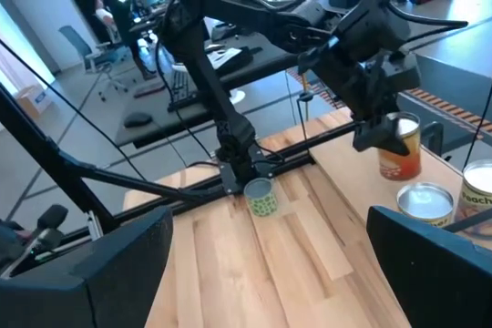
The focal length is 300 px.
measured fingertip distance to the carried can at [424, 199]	37.7 cm
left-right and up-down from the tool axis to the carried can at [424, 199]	right 23.4 cm, down 12.9 cm
